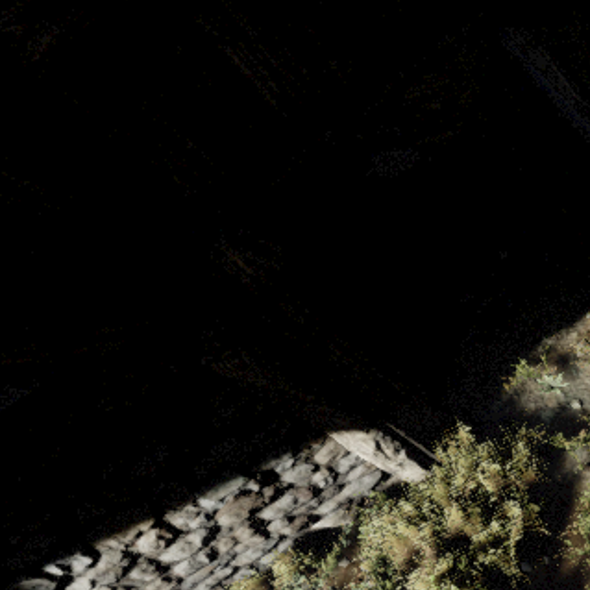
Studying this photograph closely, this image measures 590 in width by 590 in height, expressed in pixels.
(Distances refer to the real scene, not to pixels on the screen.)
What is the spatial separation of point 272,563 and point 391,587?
41.4 inches

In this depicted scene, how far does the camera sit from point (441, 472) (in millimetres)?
3657

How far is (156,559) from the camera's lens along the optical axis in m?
3.76

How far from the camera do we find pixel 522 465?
3.37m

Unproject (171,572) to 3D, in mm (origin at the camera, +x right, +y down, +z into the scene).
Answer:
(-767, 1794, 3943)

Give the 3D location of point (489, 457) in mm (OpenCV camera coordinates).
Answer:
(1204, 1010, 3492)

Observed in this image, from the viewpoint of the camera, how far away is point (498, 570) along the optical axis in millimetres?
3121

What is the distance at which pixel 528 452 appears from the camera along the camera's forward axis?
334cm

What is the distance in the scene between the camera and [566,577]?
295 centimetres

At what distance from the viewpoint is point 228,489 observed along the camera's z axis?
3.40m

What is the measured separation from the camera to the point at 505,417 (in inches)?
149

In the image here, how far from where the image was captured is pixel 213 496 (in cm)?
342

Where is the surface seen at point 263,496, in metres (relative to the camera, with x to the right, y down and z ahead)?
(-0.17, 1.22, 3.60)
